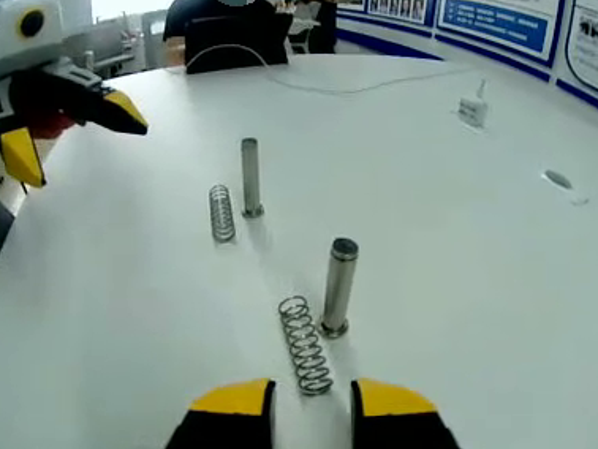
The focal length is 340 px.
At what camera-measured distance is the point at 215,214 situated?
234mm

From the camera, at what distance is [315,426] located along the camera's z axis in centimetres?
12.7

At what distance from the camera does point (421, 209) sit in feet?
0.846

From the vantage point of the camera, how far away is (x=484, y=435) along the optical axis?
0.116 meters

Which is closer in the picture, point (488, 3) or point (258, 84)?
point (258, 84)

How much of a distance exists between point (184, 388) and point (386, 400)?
10.0 centimetres

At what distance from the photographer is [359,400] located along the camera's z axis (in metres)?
0.090

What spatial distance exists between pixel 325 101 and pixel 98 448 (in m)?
0.475

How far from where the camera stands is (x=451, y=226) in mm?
241

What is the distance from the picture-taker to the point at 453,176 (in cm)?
30.7

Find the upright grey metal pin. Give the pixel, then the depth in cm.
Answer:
(339, 286), 14.3 cm

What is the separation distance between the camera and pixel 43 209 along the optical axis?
0.246 m

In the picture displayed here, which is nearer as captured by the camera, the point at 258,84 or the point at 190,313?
the point at 190,313

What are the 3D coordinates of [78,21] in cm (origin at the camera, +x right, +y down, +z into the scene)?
(-295.1, -267.1, 307.5)

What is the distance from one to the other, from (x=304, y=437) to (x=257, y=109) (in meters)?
0.397

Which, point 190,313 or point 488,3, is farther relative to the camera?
point 488,3

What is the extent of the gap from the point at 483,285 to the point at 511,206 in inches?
4.89

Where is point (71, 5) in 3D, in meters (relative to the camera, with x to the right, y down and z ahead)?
(-3.023, -2.861, 2.898)

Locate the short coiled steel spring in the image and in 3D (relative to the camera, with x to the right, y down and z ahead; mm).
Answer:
[304,343], at (2, 60, 160)
